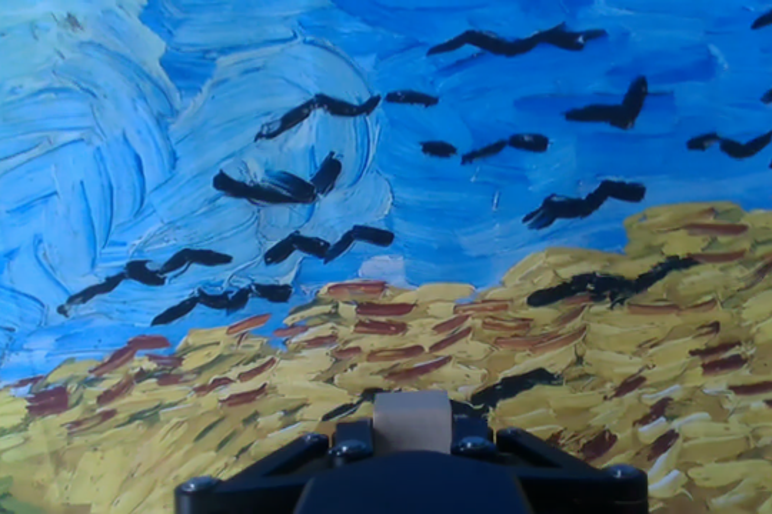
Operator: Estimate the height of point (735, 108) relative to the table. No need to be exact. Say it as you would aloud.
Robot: zero centimetres
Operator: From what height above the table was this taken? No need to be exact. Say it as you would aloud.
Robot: thirty-six centimetres
